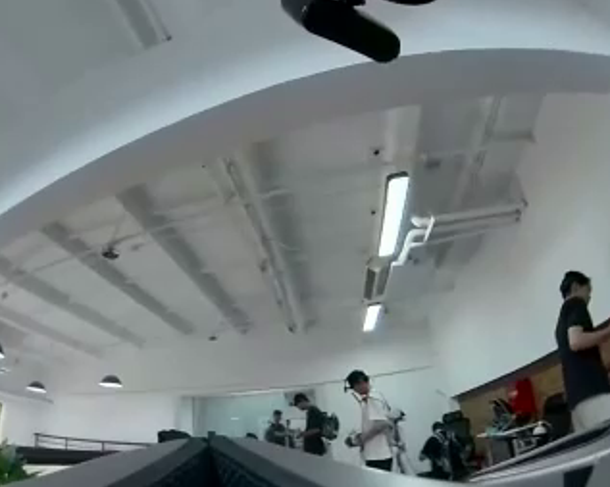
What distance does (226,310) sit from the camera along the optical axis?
5282 millimetres

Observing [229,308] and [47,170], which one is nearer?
[47,170]

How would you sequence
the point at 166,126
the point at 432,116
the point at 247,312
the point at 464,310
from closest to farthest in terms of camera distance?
the point at 166,126
the point at 432,116
the point at 464,310
the point at 247,312

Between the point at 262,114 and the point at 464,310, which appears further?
the point at 464,310

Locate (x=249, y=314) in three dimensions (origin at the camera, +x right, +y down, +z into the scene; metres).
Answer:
(-1.131, 1.490, 5.938)

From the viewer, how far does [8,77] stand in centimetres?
157.0

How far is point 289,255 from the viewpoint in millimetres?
4223

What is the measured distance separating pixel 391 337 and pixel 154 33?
6465mm

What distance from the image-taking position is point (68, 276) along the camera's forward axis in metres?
3.804

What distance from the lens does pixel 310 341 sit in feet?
20.670

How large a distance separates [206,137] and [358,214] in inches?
112.53

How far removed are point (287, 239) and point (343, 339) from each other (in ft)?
11.043

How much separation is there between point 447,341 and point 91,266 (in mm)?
6522

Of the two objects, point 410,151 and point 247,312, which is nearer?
point 410,151

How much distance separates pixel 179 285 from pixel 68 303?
2.358 meters

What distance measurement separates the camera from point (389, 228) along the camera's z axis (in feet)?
10.036

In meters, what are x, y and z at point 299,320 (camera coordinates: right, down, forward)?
(-0.077, 1.536, 5.829)

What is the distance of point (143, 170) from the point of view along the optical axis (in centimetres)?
112.7

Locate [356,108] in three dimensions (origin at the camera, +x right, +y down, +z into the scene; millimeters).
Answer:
(219, -525, 1172)

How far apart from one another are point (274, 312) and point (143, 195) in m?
3.860

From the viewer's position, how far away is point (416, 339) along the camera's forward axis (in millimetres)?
6259

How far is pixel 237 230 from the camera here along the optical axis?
379.9 cm

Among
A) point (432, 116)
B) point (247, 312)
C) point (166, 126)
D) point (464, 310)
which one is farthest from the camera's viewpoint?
point (247, 312)
